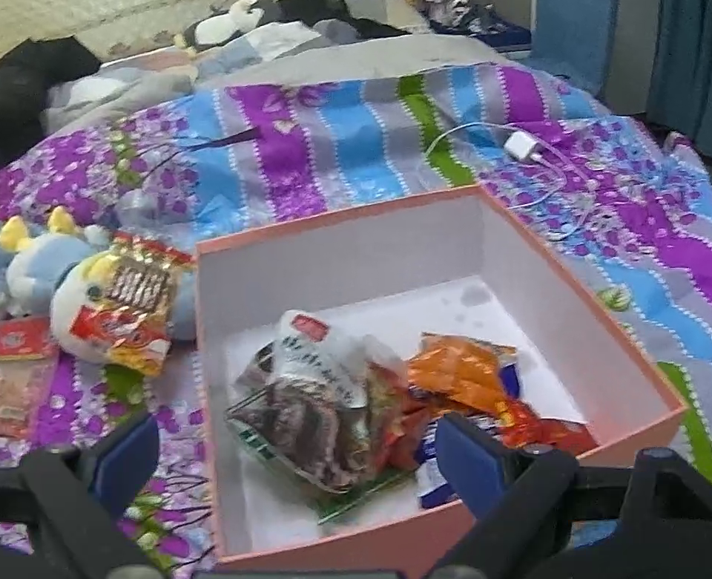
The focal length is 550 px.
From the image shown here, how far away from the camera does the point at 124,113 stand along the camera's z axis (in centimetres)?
90.3

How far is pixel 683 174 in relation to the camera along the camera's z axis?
2.380 feet

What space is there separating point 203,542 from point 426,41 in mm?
1201

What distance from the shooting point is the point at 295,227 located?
55.4 centimetres

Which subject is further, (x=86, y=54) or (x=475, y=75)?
(x=86, y=54)

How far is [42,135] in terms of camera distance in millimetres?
961

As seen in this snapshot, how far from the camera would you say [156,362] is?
503 mm

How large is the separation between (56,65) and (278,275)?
905mm

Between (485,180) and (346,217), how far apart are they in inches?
12.68

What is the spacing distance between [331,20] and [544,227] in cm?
98.4

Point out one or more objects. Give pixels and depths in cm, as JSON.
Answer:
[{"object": "box", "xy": [438, 236], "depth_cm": 60.5}]

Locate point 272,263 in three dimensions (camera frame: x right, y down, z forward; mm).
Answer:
(-86, -27, 566)

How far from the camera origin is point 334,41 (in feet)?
4.44

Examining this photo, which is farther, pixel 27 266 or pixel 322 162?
pixel 322 162

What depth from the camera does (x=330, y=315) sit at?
0.61 m

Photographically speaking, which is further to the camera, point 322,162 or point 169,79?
point 169,79

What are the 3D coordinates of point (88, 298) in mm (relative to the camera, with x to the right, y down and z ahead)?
(-270, 9, 513)

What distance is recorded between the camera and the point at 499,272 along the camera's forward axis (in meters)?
0.59
